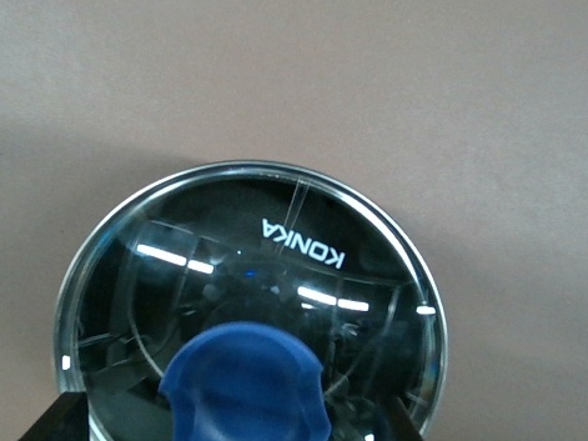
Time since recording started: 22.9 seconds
Of the two, point column 60, row 203 and the blue lid knob near column 247, row 406, which one is farther back? Point column 60, row 203
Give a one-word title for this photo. Lid
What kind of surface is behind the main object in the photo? It is a plain, smooth surface in a greyish-beige colour.
What's the distance between point column 537, row 3 and the blue lid knob near column 247, row 406? Approximately 267 mm
Tell me how far into the scene point column 26, row 421 sits, measured from the camera. Approximately 293 mm
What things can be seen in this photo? A round, shiny, dark glass lid with a blue knob and white KONKA lettering is on a plain beige surface, with dark gripper tips at the bottom edge.
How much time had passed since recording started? 22.9 seconds had passed since recording started.
